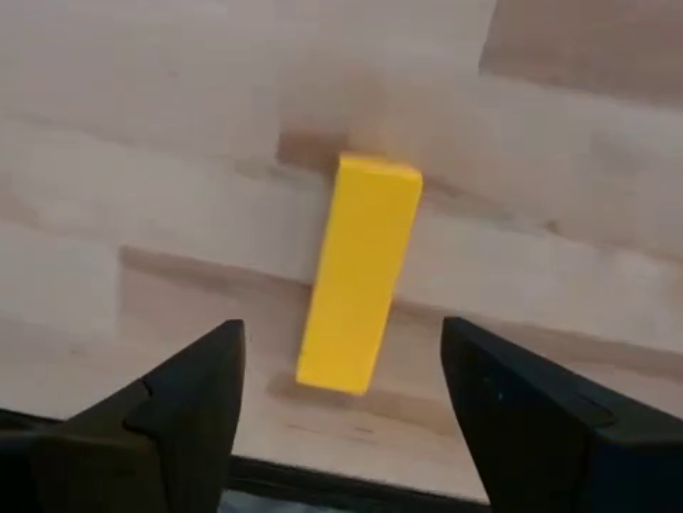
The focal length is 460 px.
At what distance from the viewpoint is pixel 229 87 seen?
160 millimetres

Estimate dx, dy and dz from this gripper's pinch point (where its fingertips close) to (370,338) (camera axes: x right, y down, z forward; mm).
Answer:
(9, 12, 66)

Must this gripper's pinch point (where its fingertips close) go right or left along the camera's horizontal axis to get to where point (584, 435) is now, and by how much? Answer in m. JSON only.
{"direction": "right", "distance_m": 0.030}

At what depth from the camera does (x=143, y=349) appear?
7.68 inches

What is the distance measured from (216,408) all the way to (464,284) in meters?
0.126

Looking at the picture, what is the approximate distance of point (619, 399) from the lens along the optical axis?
0.069 metres

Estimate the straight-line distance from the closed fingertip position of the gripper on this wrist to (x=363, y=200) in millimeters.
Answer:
60

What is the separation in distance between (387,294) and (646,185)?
0.099 m

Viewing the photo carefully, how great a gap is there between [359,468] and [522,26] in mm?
190

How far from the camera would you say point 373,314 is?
0.173 meters

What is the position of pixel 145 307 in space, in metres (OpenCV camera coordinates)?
(-0.082, 0.021, 0.188)

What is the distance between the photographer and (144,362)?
0.647ft

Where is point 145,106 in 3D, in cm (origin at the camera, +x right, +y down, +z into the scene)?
(-7.1, -5.4, 16.2)

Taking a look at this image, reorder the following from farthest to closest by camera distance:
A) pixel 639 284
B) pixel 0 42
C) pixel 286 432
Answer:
pixel 286 432 → pixel 639 284 → pixel 0 42

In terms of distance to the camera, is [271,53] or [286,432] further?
[286,432]

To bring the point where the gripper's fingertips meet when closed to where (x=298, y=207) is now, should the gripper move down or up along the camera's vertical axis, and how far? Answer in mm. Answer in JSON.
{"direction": "up", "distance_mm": 37}

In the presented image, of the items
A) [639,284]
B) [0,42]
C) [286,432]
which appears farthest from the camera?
[286,432]

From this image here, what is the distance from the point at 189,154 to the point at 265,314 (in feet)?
0.229

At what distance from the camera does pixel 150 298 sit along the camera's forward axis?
0.187m

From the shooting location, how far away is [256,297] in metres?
0.186

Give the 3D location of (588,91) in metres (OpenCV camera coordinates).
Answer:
(0.082, -0.055, 0.161)

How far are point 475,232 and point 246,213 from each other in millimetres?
86

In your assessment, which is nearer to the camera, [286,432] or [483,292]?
[483,292]

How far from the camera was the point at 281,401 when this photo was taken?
0.203 metres

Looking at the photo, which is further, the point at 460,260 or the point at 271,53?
the point at 460,260

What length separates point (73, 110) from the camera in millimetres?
162

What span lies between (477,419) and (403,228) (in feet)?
0.265
